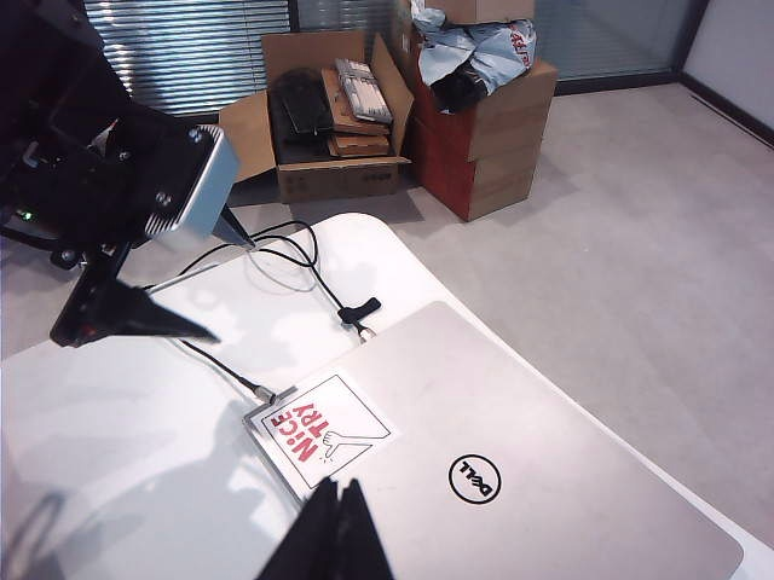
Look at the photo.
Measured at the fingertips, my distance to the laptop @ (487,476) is 36.0 centimeters.
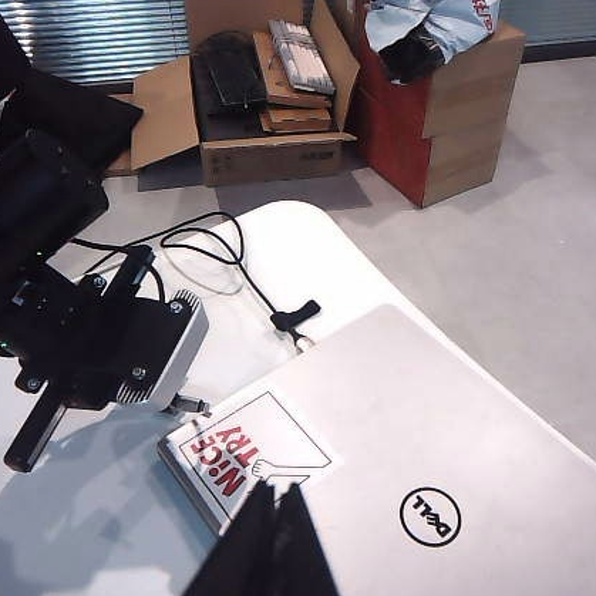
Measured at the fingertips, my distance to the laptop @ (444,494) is 37.3 centimeters.
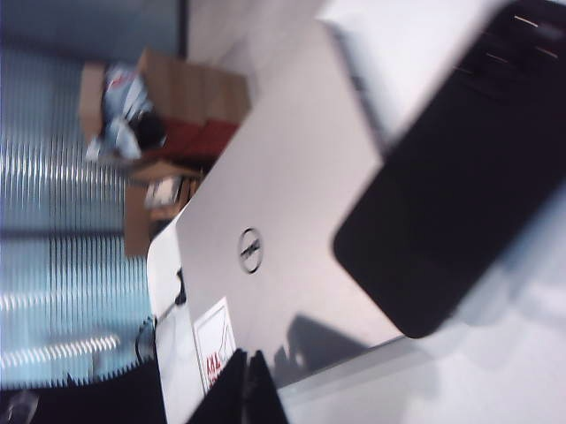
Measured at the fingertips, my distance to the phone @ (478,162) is 15.0 centimeters.
